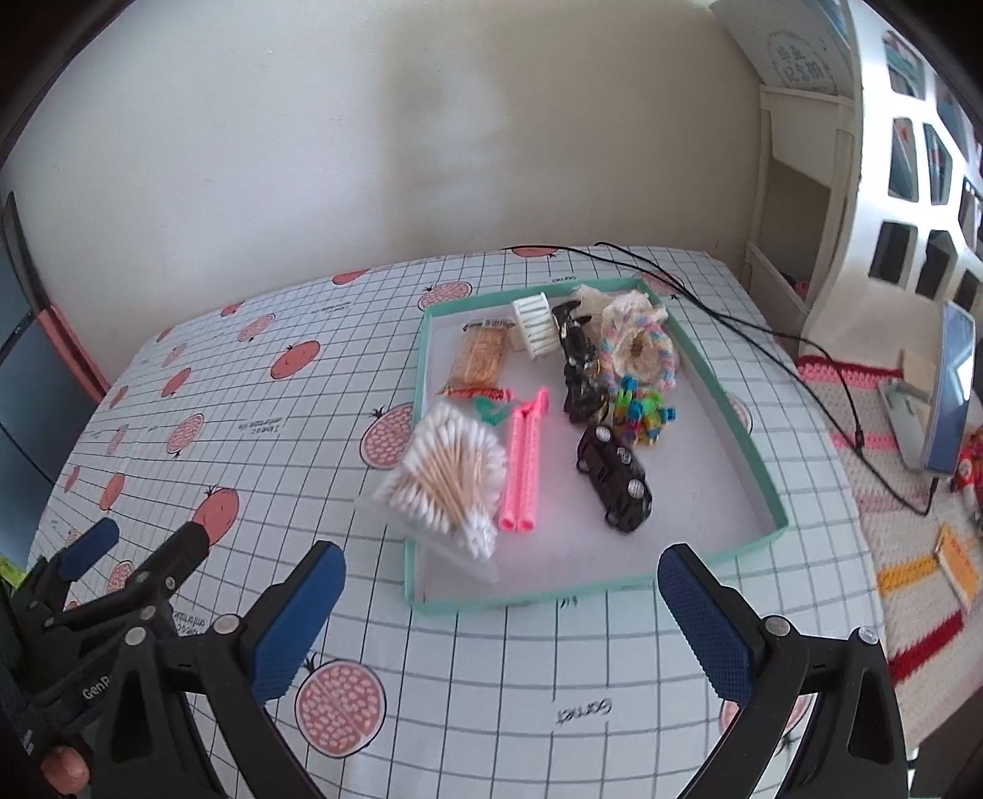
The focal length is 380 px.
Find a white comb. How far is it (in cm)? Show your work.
Location: (535, 323)
Endpoints: (525, 297), (540, 356)
Size in the image = sqrt((540 - 525)**2 + (356 - 297)**2) = 61 px
Real size ~ 5.1 cm
Distance = focal length * real size / size in the image = 380 * 5.1 / 61 = 31.8 cm
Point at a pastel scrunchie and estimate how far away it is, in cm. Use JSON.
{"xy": [639, 351], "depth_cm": 30.0}
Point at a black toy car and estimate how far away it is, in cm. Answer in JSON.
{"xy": [615, 477], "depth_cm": 22.2}
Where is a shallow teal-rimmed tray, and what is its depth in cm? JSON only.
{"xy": [753, 468], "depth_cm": 21.3}
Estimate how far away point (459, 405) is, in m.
0.306
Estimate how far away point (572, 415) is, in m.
0.277
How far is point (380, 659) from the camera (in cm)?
19.3
